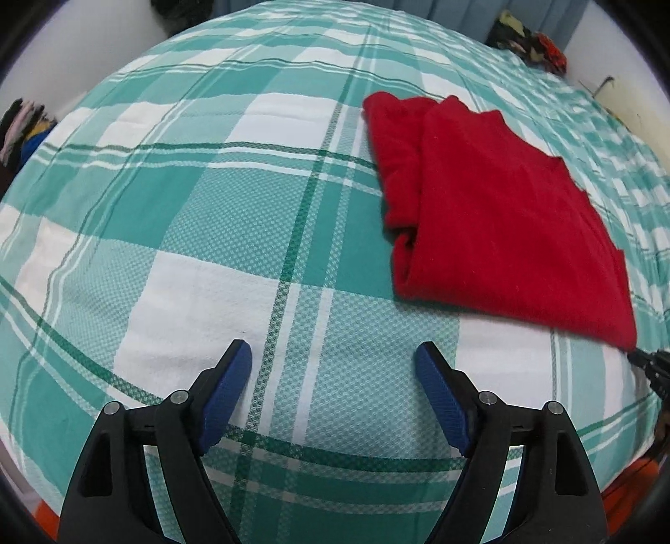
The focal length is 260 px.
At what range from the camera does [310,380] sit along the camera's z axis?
10.0 centimetres

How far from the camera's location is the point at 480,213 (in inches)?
5.62

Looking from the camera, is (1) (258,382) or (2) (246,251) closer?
(1) (258,382)

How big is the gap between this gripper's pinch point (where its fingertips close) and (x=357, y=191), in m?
0.09

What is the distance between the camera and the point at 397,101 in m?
0.18

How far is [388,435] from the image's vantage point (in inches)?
3.72

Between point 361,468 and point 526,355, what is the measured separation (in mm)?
108

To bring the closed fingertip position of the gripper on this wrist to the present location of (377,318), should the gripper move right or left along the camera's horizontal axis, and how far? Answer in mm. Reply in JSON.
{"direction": "right", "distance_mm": 21}

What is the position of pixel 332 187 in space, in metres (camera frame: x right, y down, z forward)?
(0.001, -0.053, 0.147)

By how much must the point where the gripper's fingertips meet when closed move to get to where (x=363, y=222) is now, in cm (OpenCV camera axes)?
(1.7, -6.4, 0.8)

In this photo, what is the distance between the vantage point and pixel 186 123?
16.7cm

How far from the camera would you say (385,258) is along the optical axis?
13.0 centimetres

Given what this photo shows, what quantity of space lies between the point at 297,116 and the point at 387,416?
8.19 inches

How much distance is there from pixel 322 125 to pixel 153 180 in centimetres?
12.9

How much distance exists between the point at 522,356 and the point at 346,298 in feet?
0.35

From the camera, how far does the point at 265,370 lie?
101 mm

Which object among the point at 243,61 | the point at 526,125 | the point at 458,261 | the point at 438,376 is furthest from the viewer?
the point at 526,125

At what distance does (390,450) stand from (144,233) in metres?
0.17

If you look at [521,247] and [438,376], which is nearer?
[438,376]

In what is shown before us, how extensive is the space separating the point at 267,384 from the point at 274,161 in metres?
0.13

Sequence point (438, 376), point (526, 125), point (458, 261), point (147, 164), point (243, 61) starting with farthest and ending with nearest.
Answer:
point (526, 125) > point (243, 61) > point (147, 164) > point (458, 261) > point (438, 376)

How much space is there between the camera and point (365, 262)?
128 millimetres

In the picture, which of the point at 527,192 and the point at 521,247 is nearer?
the point at 521,247

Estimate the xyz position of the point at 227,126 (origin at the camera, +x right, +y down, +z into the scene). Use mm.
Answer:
(-81, -117, 166)

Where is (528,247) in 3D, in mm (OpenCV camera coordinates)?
(134, -20, 139)

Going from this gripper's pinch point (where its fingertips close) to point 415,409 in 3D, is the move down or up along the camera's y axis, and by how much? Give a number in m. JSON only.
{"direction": "down", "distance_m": 0.024}

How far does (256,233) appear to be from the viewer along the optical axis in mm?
128
